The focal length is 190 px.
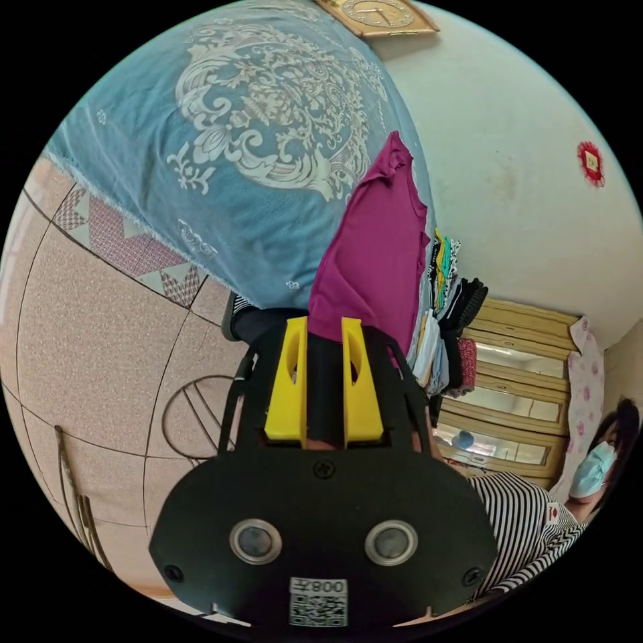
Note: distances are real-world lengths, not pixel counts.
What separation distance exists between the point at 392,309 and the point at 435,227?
94.0 cm

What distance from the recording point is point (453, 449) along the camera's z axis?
112.3 centimetres

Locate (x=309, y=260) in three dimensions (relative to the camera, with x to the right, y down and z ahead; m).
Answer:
(-0.016, -0.080, 0.220)

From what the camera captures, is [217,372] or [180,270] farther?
[217,372]

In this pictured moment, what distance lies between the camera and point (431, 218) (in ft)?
2.71

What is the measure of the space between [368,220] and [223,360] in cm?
67.2

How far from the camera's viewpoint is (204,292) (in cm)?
55.5

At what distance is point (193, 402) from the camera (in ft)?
1.88

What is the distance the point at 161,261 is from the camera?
41.8 centimetres

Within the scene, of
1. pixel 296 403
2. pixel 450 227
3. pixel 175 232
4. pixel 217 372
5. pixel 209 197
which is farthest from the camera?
pixel 450 227

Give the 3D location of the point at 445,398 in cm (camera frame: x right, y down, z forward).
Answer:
(104.3, 61.0, 132.7)

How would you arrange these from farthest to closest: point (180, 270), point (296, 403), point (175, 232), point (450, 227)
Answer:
point (450, 227)
point (180, 270)
point (175, 232)
point (296, 403)

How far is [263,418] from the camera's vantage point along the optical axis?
0.07 meters

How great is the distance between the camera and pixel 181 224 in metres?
0.19

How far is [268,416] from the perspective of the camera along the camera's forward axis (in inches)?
2.60

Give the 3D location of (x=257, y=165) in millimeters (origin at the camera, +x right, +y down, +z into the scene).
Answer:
(-58, -141, 123)

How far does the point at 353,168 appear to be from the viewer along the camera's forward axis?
232 mm

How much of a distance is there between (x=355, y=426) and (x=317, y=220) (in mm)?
199

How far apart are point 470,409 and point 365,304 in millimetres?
1645

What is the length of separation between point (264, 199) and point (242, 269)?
149 millimetres

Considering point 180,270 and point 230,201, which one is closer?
point 230,201

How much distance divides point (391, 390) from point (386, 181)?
1.453 ft

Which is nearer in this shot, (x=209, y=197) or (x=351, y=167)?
(x=209, y=197)
